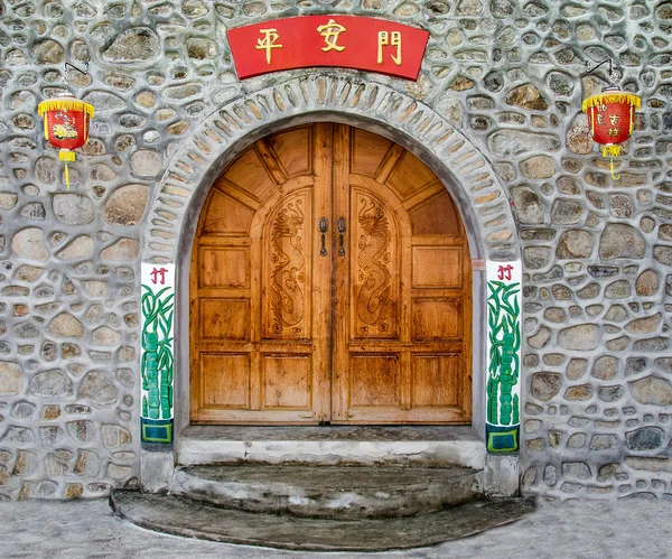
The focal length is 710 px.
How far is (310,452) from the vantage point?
14.0 ft

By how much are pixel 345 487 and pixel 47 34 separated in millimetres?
3105

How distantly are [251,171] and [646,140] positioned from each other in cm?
238

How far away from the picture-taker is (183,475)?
4.14m

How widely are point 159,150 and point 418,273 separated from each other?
1751 mm

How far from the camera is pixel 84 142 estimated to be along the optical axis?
155 inches

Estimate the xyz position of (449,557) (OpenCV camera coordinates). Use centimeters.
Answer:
(56, 136, 347)

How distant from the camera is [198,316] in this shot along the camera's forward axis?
178 inches

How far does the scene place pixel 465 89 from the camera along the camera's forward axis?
13.6 ft

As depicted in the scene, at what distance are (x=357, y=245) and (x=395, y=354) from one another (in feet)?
2.41

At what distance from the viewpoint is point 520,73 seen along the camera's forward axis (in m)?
4.14

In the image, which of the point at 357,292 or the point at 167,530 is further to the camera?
the point at 357,292

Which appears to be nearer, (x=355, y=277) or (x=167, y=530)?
(x=167, y=530)

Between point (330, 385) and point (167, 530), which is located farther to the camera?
point (330, 385)

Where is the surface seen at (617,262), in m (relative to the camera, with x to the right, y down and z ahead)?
(1.66, -0.10, 4.18)

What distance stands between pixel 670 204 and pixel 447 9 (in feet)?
5.70

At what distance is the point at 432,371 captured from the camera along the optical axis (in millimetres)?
4543

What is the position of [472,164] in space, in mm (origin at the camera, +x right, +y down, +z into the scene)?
(787, -667, 4105)

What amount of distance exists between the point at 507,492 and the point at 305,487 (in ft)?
3.96

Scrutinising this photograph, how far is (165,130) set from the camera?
4.13 metres

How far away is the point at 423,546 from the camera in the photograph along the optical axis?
11.8 feet
